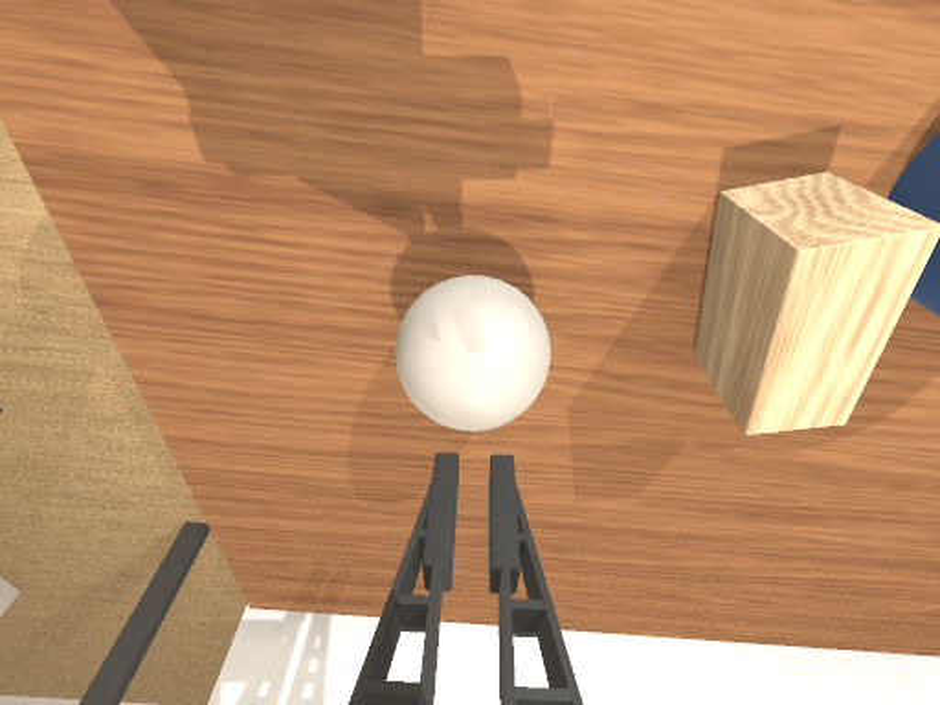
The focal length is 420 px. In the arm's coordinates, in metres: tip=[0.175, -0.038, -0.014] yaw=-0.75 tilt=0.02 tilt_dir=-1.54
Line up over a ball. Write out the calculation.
Ball: at (472, 353)
Spot straight below the gripper: (475, 370)
Gap right in the image ~ -0.001 m
Gap up in the image ~ 0.004 m
Image right, in the arm's axes = (cos(yaw), sin(yaw)) = (cos(-0.75), sin(-0.75)) = (0.732, -0.682)
Image up, in the arm's axes = (-sin(yaw), cos(yaw)) = (0.682, 0.732)
Move = gap right * image right + gap up * image up = -0.001 * (0.732, -0.682) + 0.004 * (0.682, 0.732) = (0.002, 0.004) m
Target = tip + move = (0.175, -0.038) + (0.002, 0.004) = (0.177, -0.034) m
Length of the move = sqrt(0.002**2 + 0.004**2) = 0.004 m
Lined up already (within 0.02 m)? 0.004 < 0.02, so yes
